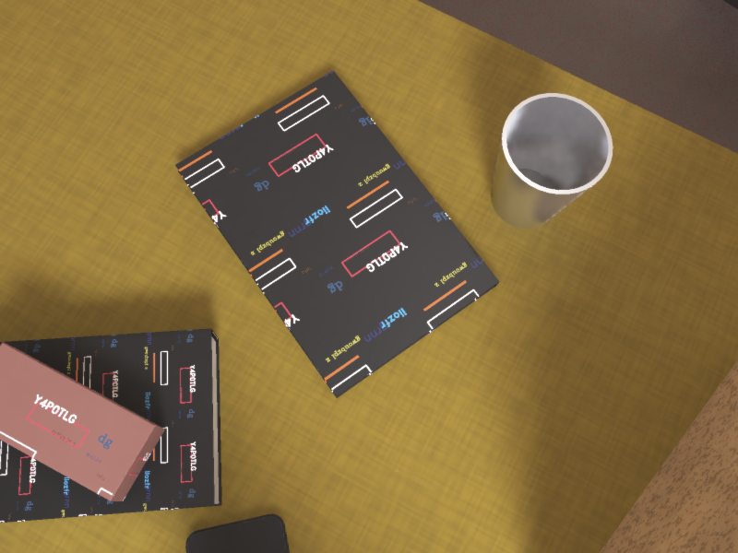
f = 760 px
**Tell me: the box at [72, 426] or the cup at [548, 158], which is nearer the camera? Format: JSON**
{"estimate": "box"}

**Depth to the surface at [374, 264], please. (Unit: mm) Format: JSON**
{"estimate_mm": 576}

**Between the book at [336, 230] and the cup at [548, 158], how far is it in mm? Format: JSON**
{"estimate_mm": 175}

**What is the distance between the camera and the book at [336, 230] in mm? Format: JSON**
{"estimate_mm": 583}

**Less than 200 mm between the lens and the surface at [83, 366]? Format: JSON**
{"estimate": false}

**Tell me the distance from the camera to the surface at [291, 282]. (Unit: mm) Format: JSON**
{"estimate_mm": 569}

